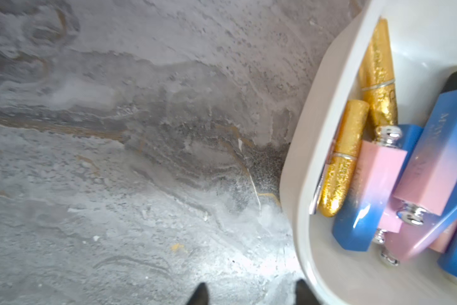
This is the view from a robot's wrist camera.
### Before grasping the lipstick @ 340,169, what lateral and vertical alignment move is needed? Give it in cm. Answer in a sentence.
To aim the arm at the lipstick @ 340,169, jog it 6.1 centimetres to the right and 2.2 centimetres up.

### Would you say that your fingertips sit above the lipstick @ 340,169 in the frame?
No.

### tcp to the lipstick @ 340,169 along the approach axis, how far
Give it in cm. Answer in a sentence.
Moving straight along its axis, the tool tip reaches the level of the lipstick @ 340,169 after 6.8 centimetres.

